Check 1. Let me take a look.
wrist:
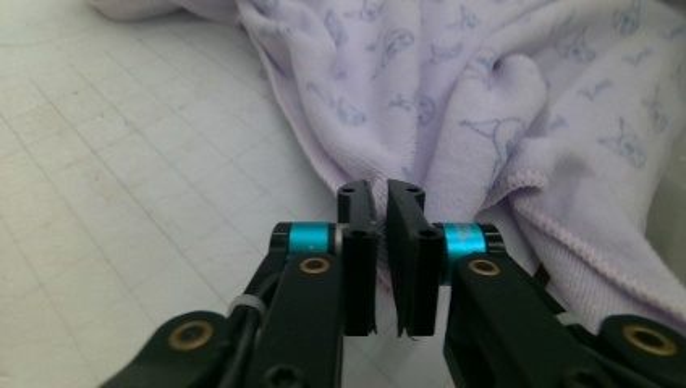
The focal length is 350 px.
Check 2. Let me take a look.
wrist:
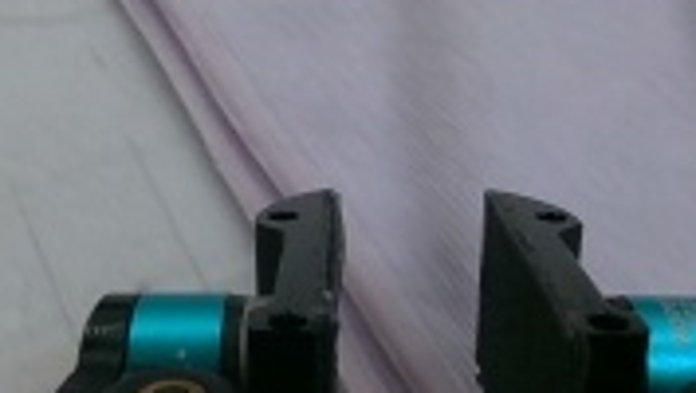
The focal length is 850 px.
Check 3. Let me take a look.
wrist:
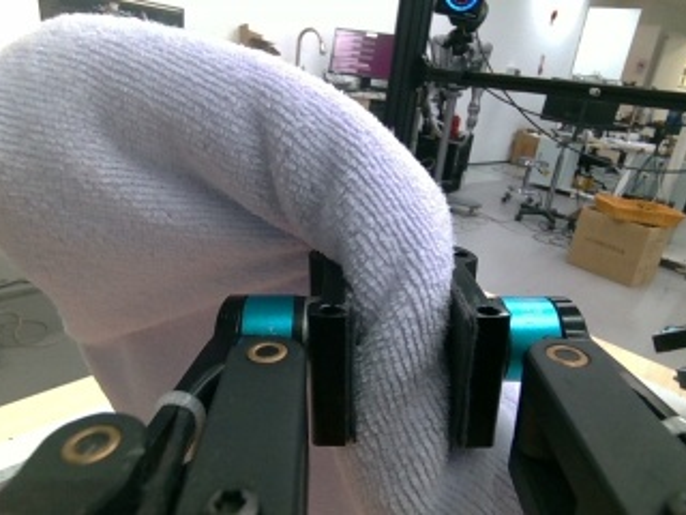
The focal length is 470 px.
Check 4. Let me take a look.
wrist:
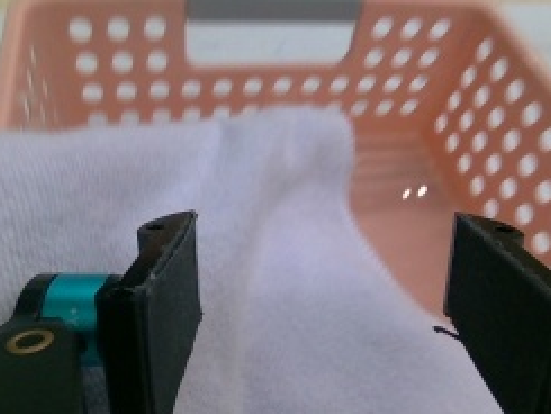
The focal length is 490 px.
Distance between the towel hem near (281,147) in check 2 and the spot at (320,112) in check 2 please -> about 1.1 centimeters
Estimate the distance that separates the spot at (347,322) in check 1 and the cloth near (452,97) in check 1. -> about 11.7 centimeters
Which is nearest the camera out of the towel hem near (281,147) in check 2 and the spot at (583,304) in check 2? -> the spot at (583,304) in check 2
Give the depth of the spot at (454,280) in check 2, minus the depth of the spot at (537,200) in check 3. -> -408.6 centimeters
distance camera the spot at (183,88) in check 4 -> about 23.5 centimeters
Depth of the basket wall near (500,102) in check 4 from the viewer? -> about 22.6 centimeters
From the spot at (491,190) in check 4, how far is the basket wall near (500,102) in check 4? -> about 4.1 centimeters
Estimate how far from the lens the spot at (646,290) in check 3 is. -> about 266.0 centimeters
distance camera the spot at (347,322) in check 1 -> about 8.0 centimeters
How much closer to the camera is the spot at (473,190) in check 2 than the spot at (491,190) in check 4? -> 9.1 centimeters
